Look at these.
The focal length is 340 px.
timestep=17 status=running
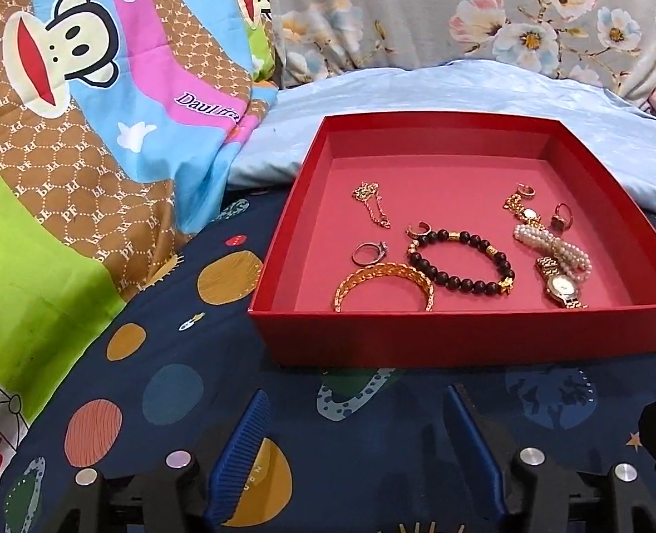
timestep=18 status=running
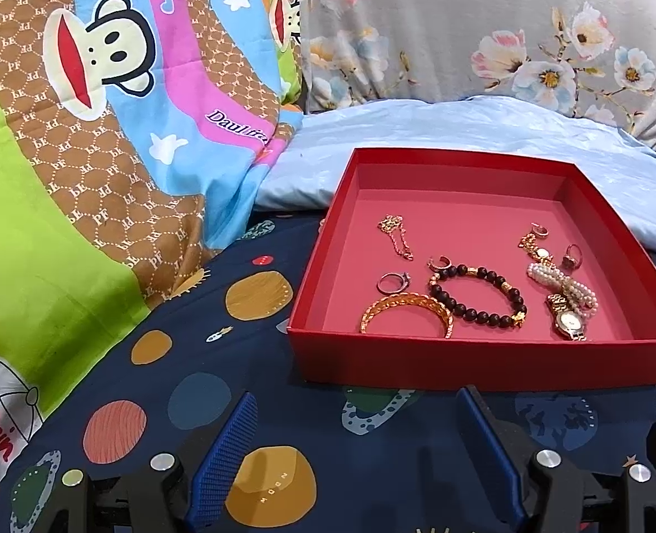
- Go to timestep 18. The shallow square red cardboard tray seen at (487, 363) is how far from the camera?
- 14.7 centimeters
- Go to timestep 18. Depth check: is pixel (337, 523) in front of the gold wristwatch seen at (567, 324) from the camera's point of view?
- yes
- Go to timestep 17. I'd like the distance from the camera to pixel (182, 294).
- 25.1 centimeters
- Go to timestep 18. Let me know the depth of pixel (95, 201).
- 27.2 centimeters
